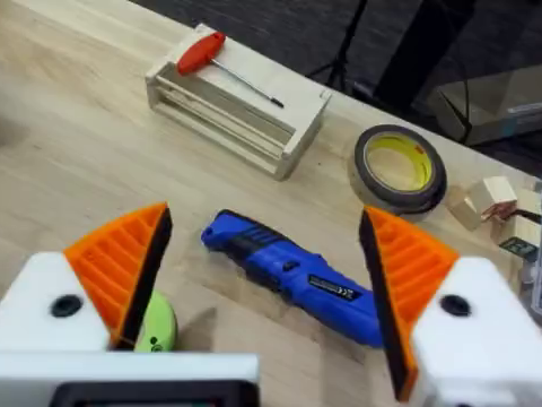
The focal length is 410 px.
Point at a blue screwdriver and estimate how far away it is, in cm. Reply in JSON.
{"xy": [297, 277], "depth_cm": 37.6}
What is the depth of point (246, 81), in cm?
46.0
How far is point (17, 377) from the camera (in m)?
0.098
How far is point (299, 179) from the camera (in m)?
0.477
